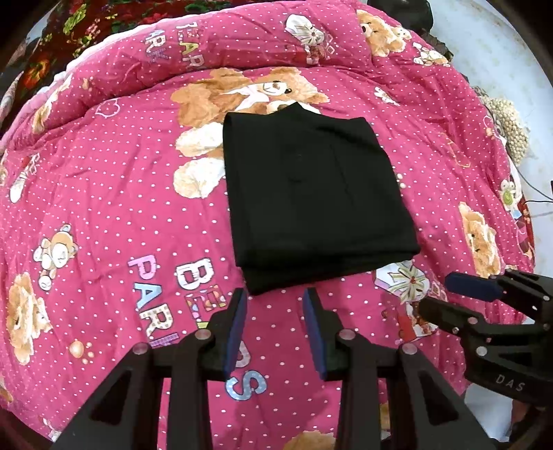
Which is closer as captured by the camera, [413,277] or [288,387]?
[288,387]

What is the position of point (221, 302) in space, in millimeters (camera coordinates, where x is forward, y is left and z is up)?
(193, 49, -62)

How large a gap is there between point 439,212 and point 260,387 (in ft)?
1.063

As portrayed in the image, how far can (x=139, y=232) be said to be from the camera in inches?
7.86

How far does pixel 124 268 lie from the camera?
0.611ft

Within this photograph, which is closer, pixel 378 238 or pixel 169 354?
pixel 169 354

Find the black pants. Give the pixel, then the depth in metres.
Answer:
(311, 197), 0.213 metres

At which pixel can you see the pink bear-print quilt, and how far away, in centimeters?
[114, 207], 20.5 centimeters

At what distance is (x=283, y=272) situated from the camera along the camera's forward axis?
199 millimetres

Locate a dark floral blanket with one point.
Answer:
[69,35]

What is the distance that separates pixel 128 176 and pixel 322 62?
42.0cm

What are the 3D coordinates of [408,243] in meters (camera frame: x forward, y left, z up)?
(0.210, -0.156, -0.007)

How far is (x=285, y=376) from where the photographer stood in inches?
6.92

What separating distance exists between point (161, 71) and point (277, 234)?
0.342 metres

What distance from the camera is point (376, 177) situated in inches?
8.92

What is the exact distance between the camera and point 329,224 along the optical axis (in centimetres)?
20.6

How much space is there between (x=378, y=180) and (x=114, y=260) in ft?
1.048

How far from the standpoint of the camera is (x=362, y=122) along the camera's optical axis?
250mm

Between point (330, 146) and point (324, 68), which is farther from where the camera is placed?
point (324, 68)

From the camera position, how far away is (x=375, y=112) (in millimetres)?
306
